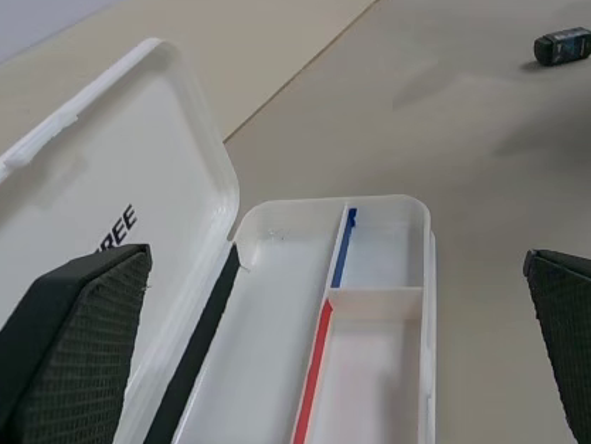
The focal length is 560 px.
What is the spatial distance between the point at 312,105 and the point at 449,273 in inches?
8.37

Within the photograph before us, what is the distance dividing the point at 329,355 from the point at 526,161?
6.60 inches

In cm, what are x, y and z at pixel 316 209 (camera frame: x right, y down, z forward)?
(1.1, -0.6, 28.2)

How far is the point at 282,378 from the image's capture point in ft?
0.711

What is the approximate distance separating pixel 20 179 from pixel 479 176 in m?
0.225

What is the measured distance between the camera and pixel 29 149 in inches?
6.25

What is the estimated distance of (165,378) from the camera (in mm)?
213

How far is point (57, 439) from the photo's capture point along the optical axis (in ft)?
0.212

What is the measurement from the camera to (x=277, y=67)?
0.468 meters

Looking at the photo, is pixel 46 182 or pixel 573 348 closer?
pixel 573 348

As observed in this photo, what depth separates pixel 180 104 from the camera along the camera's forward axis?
24.4 cm

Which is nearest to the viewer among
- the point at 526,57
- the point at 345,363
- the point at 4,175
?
the point at 4,175

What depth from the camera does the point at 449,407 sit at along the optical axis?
18.7 centimetres

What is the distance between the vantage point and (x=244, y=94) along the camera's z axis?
0.434m

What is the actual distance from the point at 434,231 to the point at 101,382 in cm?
21.0

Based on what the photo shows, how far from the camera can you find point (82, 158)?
186mm

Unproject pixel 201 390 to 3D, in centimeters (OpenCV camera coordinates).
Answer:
(-3.7, 6.6, 21.8)

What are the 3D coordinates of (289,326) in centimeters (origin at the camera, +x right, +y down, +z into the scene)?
(-0.2, 4.5, 23.8)

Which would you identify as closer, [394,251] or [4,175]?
[4,175]

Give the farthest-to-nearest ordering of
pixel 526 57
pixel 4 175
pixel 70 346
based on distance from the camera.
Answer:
pixel 526 57, pixel 4 175, pixel 70 346

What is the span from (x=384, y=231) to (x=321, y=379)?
8.9 cm
